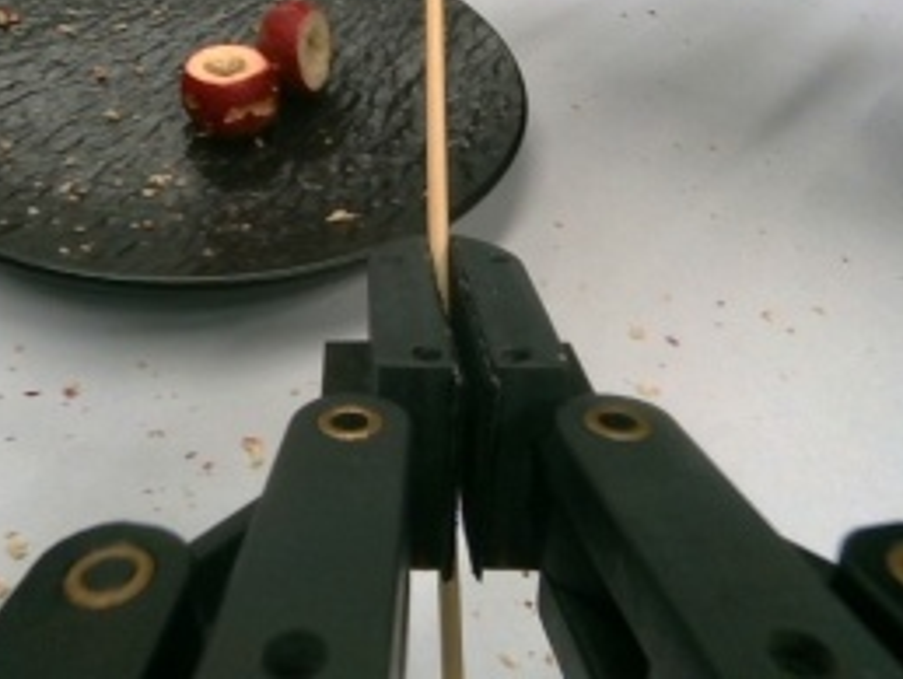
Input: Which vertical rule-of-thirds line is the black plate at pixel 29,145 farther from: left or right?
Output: right
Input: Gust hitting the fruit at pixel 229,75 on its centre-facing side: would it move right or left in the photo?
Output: left
